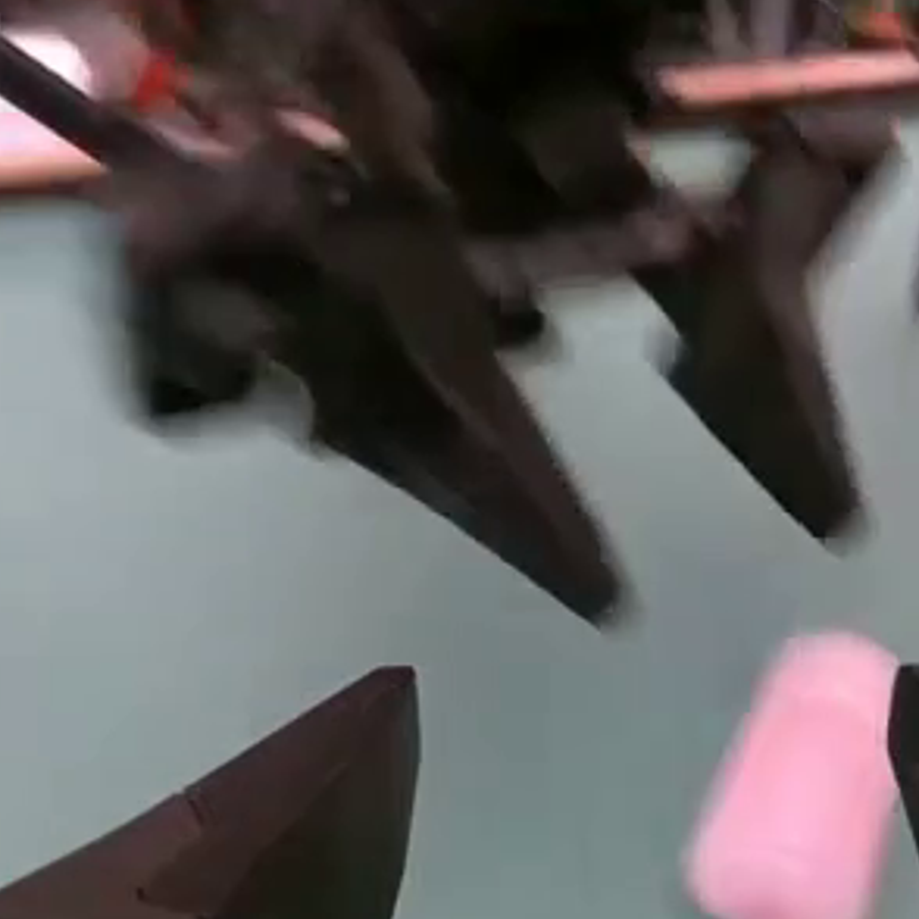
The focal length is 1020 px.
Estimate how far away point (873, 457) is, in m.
0.329
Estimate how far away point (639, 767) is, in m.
0.233
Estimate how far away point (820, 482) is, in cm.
20.6
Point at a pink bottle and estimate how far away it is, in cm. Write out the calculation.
Position in the image: (783, 858)
Endpoints: (725, 759), (886, 820)
Size in the image = sqrt((886 - 725)^2 + (820 - 759)^2) = 172 px
Actual size ≈ 3.2 cm
Depth = focal length * actual size / size in the image = 1020 * 3.2 / 172 = 19.0 cm
